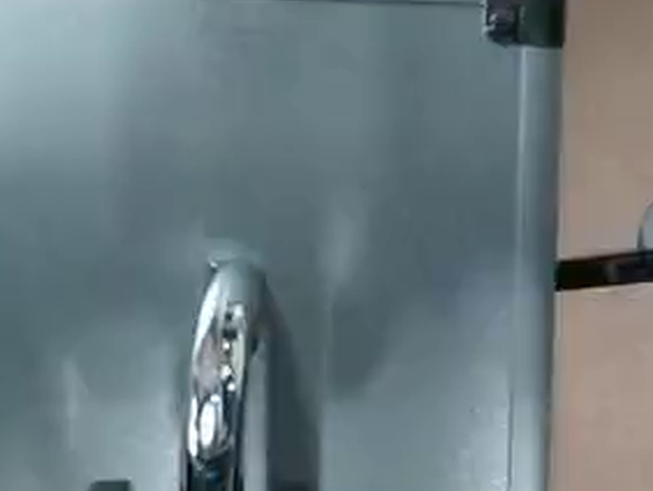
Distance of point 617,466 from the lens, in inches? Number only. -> 15.9
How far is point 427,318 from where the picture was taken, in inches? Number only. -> 6.4
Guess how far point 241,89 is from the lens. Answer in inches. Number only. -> 6.0
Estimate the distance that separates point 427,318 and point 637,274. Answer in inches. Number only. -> 4.1
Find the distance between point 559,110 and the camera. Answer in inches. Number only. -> 6.4
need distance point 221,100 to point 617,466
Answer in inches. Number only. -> 12.4
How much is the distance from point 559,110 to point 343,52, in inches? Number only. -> 1.6
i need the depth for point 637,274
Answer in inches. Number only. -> 9.5
